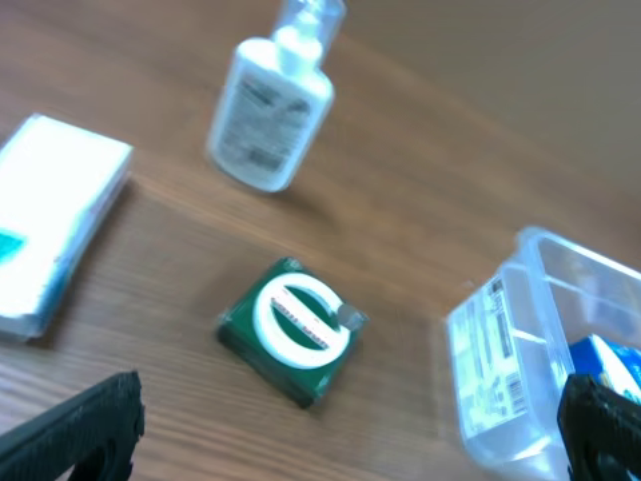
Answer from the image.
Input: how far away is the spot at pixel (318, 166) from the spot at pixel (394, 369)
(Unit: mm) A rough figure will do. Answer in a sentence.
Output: The actual distance between the spot at pixel (394, 369) and the spot at pixel (318, 166) is close to 185 mm.
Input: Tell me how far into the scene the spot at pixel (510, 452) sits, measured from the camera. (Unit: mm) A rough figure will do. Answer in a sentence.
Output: In camera coordinates, the spot at pixel (510, 452) has a depth of 244 mm.
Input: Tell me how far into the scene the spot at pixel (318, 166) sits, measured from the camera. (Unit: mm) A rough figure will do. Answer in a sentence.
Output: The camera sees the spot at pixel (318, 166) at a depth of 379 mm.
